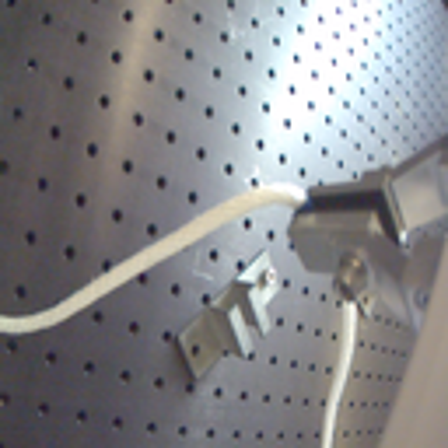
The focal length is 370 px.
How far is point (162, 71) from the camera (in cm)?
23.7
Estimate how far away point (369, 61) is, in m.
0.378
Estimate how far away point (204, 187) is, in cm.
25.6
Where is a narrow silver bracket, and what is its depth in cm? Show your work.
Location: (222, 327)
Opposite edges: (190, 367), (274, 283)
Apparent size = √((274 − 190)² + (367 − 283)²) = 119 px
True size ≈ 8.3 cm
Depth = focal length × true size / apparent size = 370 × 8.3 / 119 = 25.8 cm
